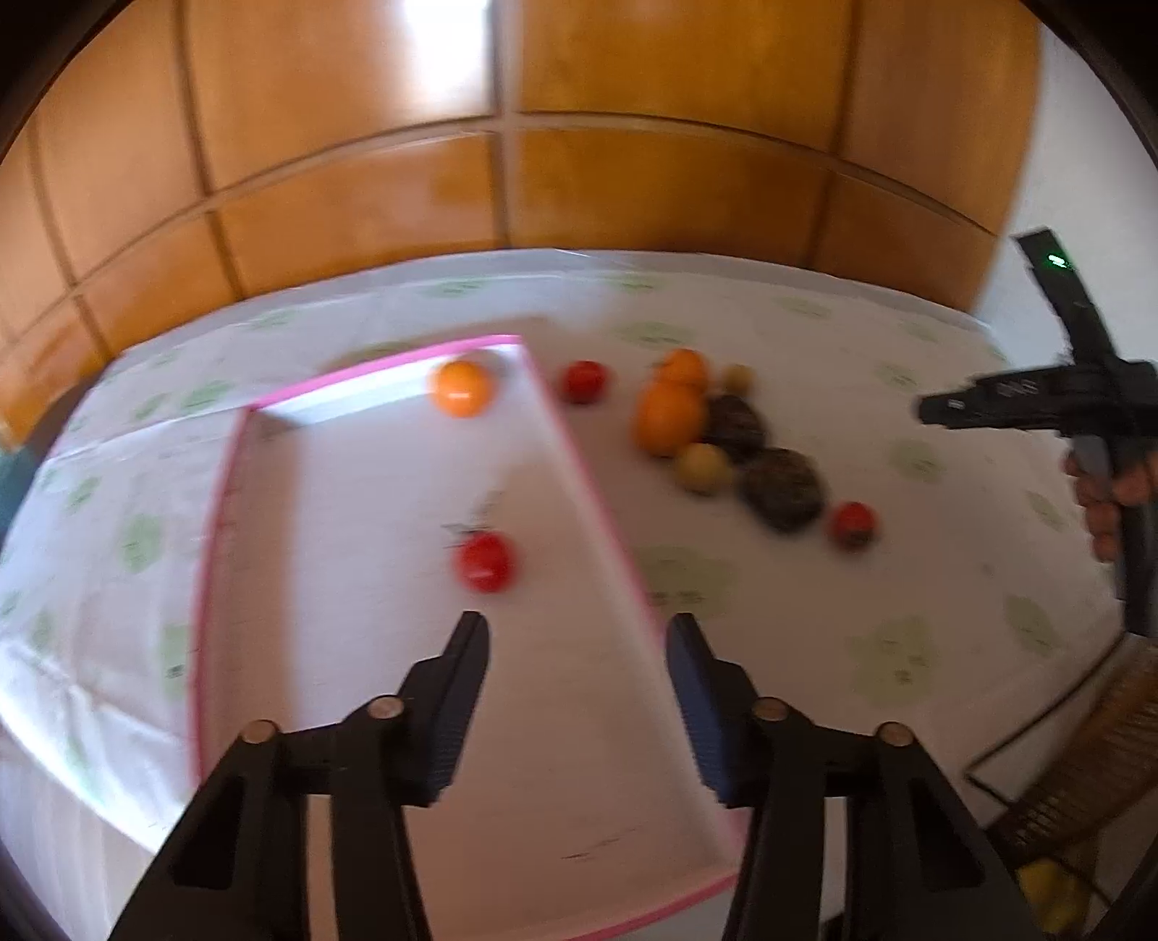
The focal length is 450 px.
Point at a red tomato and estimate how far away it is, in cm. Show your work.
Location: (484, 560)
Edge pixels: (485, 531), (485, 592)
Size in the image = 592 - 531 = 61 px
Real size: about 2.5 cm
Distance from the camera = focal length * real size / size in the image = 450 * 2.5 / 61 = 18.4 cm
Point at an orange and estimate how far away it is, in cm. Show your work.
Location: (669, 413)
Edge pixels: (635, 414), (705, 425)
Size in the image = sqrt((705 - 635)^2 + (425 - 414)^2) = 71 px
Real size: about 3.8 cm
Distance from the camera = focal length * real size / size in the image = 450 * 3.8 / 71 = 24.1 cm
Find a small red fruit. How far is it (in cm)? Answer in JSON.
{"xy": [854, 524], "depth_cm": 19.5}
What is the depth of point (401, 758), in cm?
6.4
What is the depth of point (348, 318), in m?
0.34
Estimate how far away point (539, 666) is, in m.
0.17
